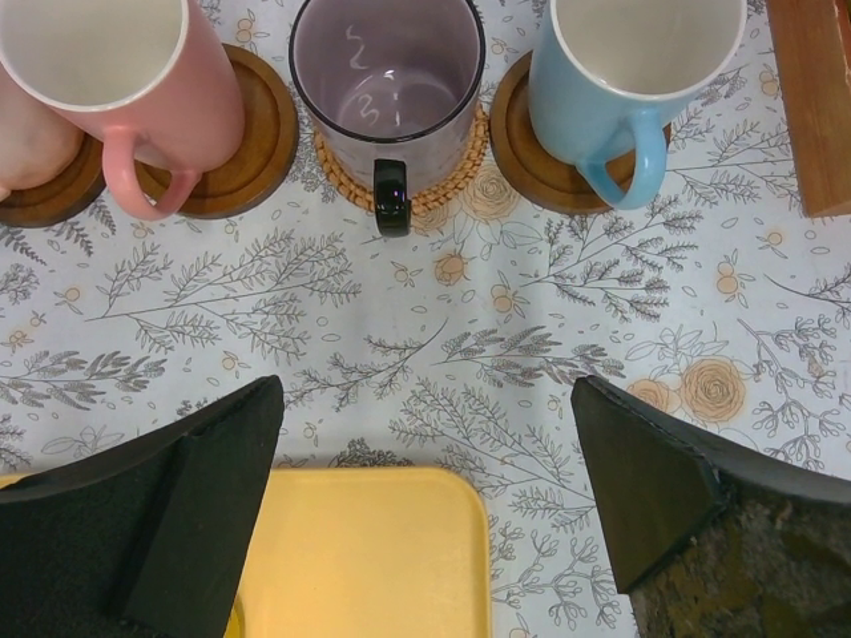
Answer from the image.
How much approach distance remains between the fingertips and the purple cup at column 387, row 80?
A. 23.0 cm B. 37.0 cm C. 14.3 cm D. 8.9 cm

A.

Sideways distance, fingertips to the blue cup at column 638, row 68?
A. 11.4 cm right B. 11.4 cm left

A.

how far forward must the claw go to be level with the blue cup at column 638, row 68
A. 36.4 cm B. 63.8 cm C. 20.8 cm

C.

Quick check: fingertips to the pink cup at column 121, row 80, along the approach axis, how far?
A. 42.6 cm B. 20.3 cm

B.

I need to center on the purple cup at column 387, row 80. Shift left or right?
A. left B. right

A.

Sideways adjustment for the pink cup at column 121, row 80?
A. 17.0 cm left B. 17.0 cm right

A.

